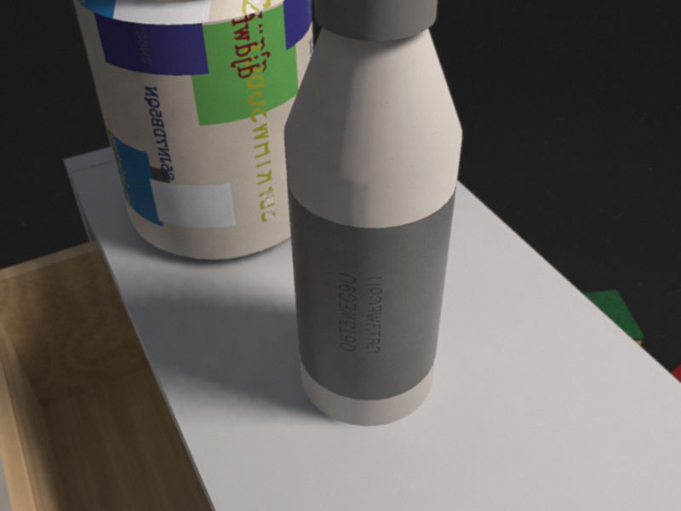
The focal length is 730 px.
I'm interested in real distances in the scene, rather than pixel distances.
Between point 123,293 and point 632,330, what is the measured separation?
0.48 metres

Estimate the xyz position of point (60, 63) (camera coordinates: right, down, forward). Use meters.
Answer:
(-0.426, -0.292, 1.105)

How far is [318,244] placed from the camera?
0.672 feet

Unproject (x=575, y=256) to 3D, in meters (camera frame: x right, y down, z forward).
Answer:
(0.250, 0.001, 0.770)

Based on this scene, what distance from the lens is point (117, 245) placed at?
0.33 metres

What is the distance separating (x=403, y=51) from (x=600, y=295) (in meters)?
0.55

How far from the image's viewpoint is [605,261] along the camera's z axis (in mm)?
764

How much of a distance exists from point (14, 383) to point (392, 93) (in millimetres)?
262

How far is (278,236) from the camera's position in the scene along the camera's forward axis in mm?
316

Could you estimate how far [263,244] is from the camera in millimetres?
314

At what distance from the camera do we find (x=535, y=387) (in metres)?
0.27

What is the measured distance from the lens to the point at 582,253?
77.4cm

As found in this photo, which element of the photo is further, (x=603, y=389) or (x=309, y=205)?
(x=603, y=389)

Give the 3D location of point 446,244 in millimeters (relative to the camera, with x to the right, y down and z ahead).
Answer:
(32, -3, 216)

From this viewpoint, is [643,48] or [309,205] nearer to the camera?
[309,205]

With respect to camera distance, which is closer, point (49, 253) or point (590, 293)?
point (590, 293)

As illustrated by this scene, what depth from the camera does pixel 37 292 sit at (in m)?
0.38

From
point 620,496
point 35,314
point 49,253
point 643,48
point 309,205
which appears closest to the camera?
point 309,205

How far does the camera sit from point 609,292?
673 millimetres

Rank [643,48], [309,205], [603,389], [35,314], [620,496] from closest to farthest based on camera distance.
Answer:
[309,205]
[620,496]
[603,389]
[35,314]
[643,48]

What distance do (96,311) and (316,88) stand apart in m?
0.27

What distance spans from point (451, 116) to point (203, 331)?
14.5cm

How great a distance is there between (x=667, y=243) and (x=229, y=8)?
67.1 centimetres
